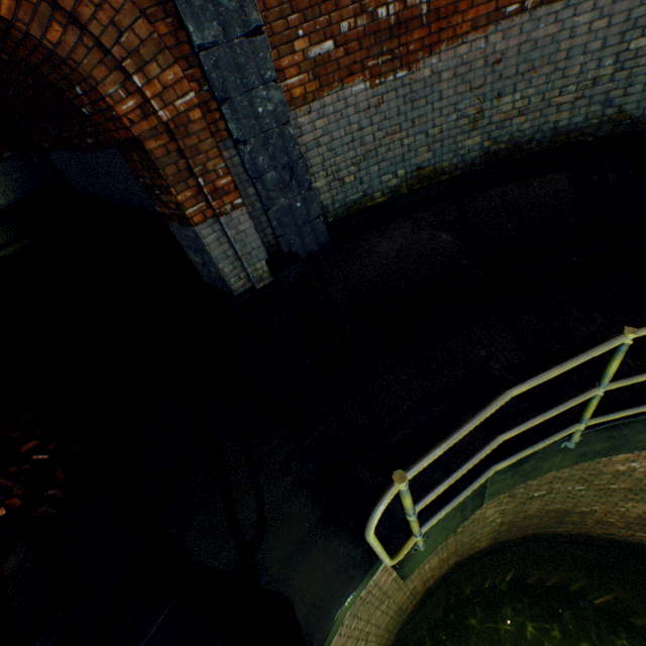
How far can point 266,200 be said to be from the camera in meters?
3.88

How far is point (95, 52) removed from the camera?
273 cm

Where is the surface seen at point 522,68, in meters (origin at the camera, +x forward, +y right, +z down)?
(3.76, 2.32, -2.97)

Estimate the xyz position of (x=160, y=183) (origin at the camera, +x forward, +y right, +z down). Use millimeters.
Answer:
(3619, -1815, -1566)

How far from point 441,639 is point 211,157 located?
1298cm

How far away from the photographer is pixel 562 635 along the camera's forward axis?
8938 millimetres

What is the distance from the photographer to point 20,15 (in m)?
2.44

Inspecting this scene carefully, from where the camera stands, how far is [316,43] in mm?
3352

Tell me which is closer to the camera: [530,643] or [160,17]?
[160,17]

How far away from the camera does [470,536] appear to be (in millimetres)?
5195

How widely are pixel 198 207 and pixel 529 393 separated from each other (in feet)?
12.9

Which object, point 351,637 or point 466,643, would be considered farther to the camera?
point 466,643

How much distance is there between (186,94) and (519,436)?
4.25 meters

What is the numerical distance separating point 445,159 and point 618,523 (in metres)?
6.38

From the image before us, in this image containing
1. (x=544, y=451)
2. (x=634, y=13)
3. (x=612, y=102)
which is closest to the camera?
(x=544, y=451)

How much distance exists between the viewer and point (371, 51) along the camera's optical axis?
352 cm

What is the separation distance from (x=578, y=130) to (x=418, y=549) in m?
5.22

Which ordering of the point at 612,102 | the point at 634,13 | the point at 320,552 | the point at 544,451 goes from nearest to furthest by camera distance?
the point at 544,451, the point at 320,552, the point at 634,13, the point at 612,102

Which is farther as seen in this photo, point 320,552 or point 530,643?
point 530,643

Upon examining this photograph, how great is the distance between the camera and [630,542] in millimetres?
5719

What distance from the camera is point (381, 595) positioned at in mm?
3812

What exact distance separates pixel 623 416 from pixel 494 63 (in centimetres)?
394

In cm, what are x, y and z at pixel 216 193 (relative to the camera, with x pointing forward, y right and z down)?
(365, -120, -147)
